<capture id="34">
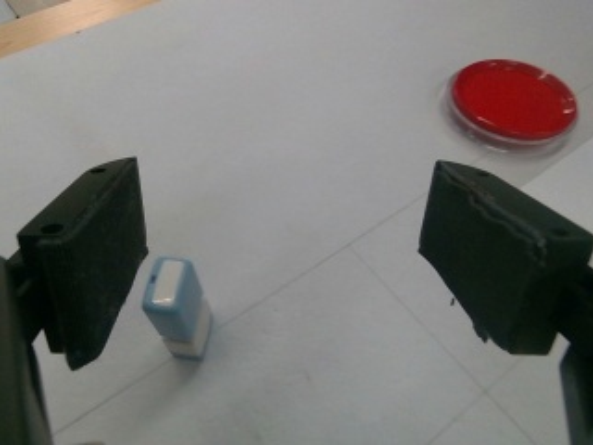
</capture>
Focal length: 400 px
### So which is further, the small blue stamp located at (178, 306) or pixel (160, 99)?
pixel (160, 99)

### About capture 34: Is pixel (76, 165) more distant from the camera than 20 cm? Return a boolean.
True

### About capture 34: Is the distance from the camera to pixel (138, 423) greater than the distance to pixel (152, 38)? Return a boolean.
False

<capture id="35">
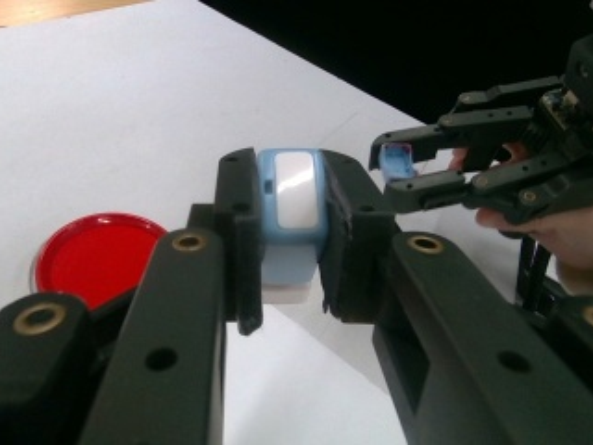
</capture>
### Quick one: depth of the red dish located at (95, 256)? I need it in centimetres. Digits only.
20.6

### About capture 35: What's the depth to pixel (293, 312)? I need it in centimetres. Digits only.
24.3

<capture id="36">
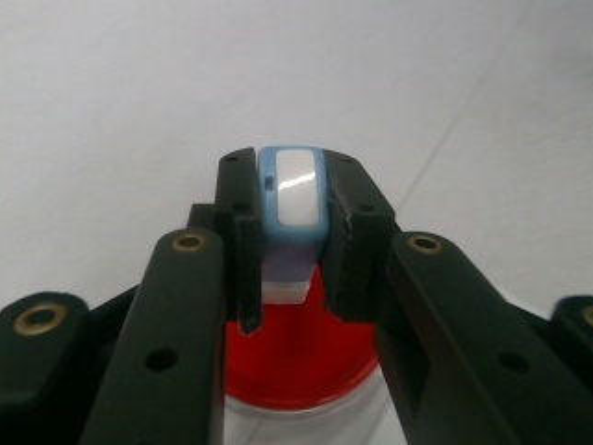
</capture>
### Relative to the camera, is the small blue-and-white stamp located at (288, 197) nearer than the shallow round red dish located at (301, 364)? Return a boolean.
True

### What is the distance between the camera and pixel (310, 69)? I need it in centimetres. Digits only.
20.0

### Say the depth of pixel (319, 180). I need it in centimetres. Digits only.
9.8

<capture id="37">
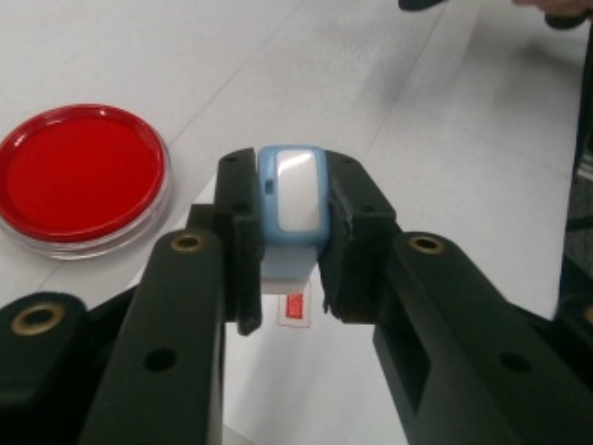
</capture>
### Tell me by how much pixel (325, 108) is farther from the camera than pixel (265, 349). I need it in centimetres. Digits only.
7.9

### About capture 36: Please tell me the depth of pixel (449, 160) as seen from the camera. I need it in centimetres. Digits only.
18.2

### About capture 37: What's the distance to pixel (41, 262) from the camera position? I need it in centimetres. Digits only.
16.0

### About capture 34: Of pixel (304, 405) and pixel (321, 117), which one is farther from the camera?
pixel (321, 117)

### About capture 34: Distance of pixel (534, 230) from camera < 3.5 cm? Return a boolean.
False

